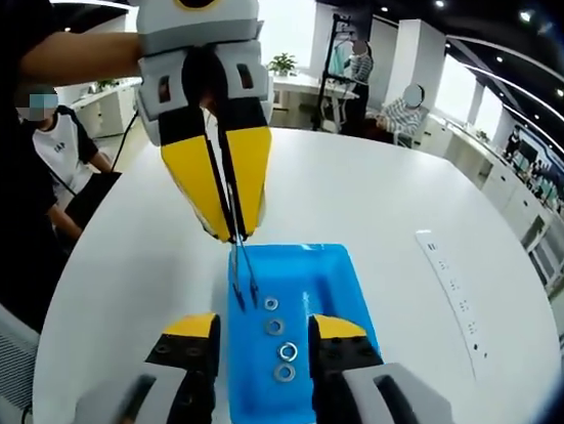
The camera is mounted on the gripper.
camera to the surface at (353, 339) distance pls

3.0 in

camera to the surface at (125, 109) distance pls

91.2 in

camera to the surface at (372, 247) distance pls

12.0 in

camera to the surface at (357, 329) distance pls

3.3 in

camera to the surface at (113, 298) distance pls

7.2 in

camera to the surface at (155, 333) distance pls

6.6 in

